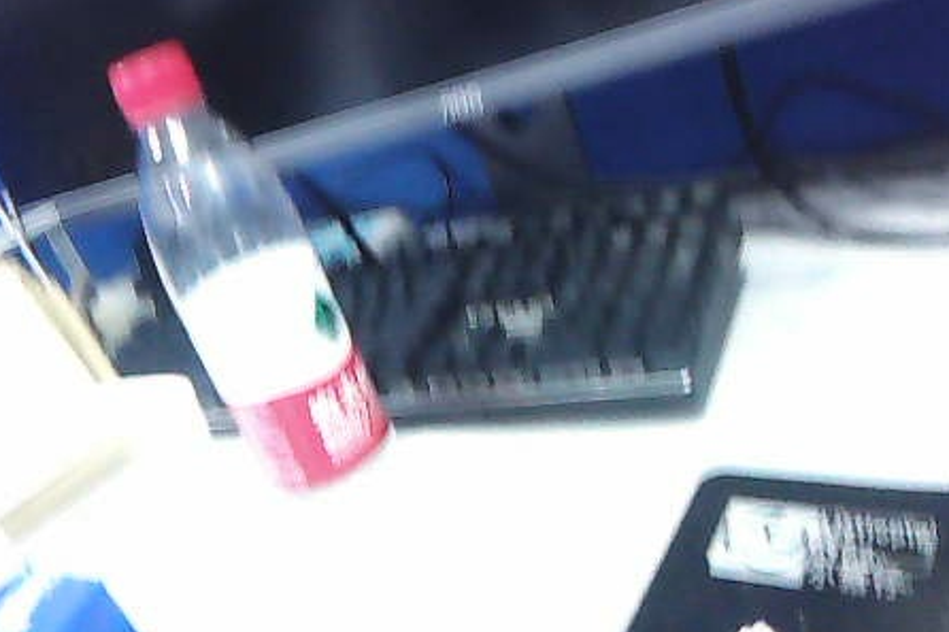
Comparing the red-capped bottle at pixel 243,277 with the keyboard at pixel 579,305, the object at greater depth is the keyboard.
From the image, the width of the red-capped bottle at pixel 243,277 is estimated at 0.061m.
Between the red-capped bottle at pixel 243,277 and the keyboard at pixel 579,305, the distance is 0.169m.
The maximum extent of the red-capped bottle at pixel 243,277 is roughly 0.193m.
